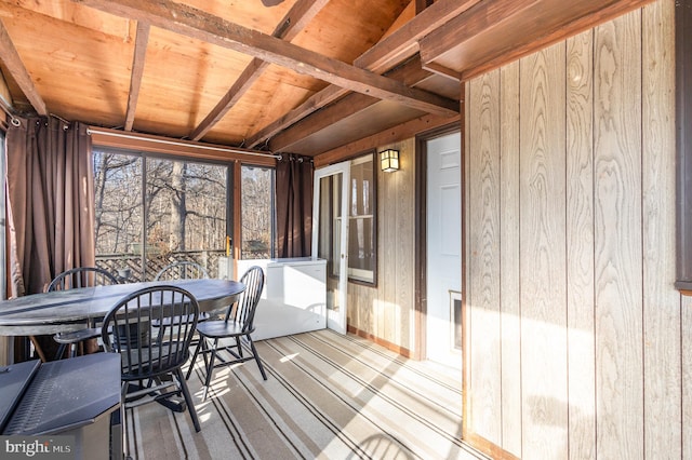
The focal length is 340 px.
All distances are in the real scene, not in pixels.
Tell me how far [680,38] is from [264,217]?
4080mm

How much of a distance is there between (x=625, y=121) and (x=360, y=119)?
83.0 inches

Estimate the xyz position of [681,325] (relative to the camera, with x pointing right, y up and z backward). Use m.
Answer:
(1.29, -0.37, -1.29)

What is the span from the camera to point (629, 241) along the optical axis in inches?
55.9

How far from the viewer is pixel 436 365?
314 centimetres

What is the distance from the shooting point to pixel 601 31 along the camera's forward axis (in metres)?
1.48

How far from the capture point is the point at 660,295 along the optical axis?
4.40 feet

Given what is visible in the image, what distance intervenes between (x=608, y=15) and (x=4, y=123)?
4.19 metres

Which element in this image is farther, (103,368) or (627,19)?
(627,19)

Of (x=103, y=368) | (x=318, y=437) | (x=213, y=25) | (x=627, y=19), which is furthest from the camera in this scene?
(x=318, y=437)

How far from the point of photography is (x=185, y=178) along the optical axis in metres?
4.57

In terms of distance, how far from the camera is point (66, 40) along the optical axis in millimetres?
2561

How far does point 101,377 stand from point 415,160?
2.86m

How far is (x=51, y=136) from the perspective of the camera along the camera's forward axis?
10.2ft

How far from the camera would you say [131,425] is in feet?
7.10

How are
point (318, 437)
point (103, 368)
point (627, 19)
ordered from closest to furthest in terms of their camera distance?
point (103, 368), point (627, 19), point (318, 437)

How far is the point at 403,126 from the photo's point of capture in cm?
337

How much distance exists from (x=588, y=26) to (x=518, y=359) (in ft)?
5.38

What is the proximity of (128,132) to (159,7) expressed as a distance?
2435 millimetres

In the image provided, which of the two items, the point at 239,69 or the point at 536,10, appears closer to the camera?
the point at 536,10

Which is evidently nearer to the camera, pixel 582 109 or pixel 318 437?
pixel 582 109

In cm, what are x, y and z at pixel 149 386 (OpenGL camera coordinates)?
(-139, -110, -238)

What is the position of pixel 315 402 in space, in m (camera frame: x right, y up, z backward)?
(-0.22, -1.26, -2.46)
